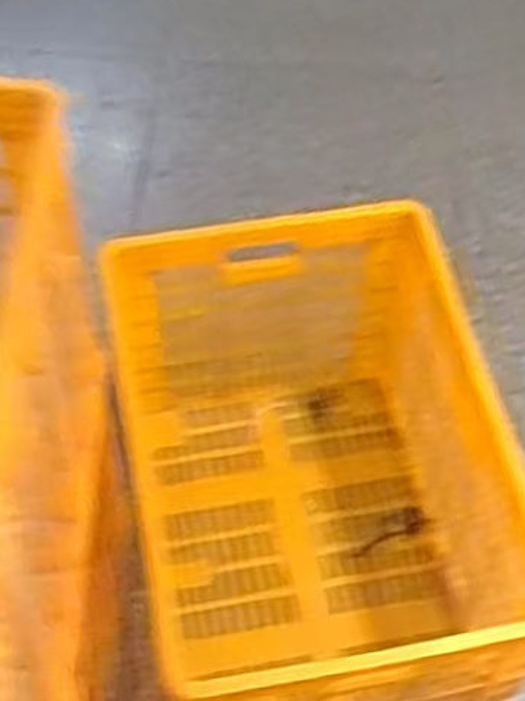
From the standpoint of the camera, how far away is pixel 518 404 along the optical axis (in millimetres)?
1671

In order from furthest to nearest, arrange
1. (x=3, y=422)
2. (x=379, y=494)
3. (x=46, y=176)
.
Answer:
(x=379, y=494) > (x=46, y=176) > (x=3, y=422)

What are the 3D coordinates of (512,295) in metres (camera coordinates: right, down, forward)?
(0.422, -0.092, 1.791)

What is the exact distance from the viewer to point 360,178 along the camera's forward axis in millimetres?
1940

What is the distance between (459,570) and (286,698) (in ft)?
1.38

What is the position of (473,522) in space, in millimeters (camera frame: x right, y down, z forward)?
(289, 235, 1416)

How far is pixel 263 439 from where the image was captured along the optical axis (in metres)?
1.61

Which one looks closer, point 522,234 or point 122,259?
point 122,259

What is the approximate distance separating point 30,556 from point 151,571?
57.8cm

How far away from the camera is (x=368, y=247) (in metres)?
1.46

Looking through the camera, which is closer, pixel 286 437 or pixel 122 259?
pixel 122 259

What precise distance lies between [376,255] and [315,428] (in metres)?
0.30

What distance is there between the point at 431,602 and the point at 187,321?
1.765 feet

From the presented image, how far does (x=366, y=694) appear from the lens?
1.14 m

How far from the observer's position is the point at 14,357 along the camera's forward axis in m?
0.92

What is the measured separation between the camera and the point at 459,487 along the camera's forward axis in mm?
1429

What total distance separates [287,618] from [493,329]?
624 millimetres

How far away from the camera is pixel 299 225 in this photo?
4.560ft

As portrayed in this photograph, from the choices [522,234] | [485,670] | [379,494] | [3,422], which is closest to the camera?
[3,422]

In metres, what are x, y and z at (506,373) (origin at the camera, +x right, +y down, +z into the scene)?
(0.395, 0.037, 1.702)

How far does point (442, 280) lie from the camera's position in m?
1.50

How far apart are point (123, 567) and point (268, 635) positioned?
224 millimetres

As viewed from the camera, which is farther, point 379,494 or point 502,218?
point 502,218
